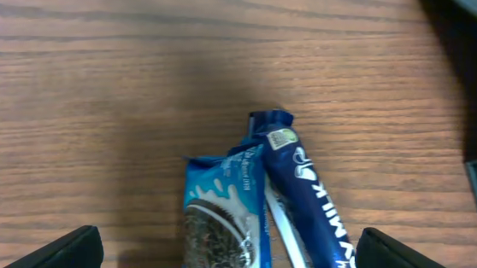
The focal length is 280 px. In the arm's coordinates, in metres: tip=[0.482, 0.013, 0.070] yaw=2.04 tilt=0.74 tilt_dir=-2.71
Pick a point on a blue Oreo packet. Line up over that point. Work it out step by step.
Blue Oreo packet: pixel (225, 229)
Going straight down, the gripper lands at: (222, 236)
Error right in the picture ≈ 0.002 m
Error up in the picture ≈ 0.004 m
Picture right, in the arm's axes = (cos(yaw), sin(yaw)) = (cos(2.04), sin(2.04)) = (-0.452, 0.892)
Picture up, in the arm's axes = (-sin(yaw), cos(yaw)) = (-0.892, -0.452)
Move = error right * picture right + error up * picture up = 0.002 * (-0.452, 0.892) + 0.004 * (-0.892, -0.452) = (-0.004, 0.000) m
New position = tip + move = (0.482, 0.013) + (-0.004, 0.000) = (0.478, 0.013) m
Distance to move = sqrt((-0.004)^2 + 0.000^2) = 0.004 m
Lined up before moving (within 0.02 m)? 0.004 < 0.02, so yes
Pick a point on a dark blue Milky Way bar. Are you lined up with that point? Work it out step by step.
Dark blue Milky Way bar: pixel (310, 212)
Going straight down, the gripper lands at: (222, 236)
Error right in the picture ≈ 0.048 m
Error up in the picture ≈ 0.011 m
Picture right, in the arm's axes = (cos(yaw), sin(yaw)) = (cos(2.04), sin(2.04)) = (-0.452, 0.892)
Picture up, in the arm's axes = (-sin(yaw), cos(yaw)) = (-0.892, -0.452)
Move = error right * picture right + error up * picture up = 0.048 * (-0.452, 0.892) + 0.011 * (-0.892, -0.452) = (-0.032, 0.038) m
New position = tip + move = (0.482, 0.013) + (-0.032, 0.038) = (0.450, 0.051) m
Distance to move = sqrt((-0.032)^2 + 0.038^2) = 0.050 m
Lined up (within 0.02 m)? 0.050 >= 0.02, so no
